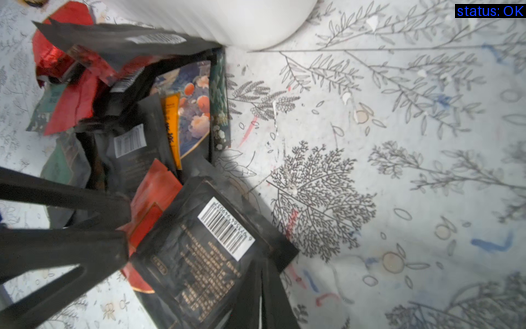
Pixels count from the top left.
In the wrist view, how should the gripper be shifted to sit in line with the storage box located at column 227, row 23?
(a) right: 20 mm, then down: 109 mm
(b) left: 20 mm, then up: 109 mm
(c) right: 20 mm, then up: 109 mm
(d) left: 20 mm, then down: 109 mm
b
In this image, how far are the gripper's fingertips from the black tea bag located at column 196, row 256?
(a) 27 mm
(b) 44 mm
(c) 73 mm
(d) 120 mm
b
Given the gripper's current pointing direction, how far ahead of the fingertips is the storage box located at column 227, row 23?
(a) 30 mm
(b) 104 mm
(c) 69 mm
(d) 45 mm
c
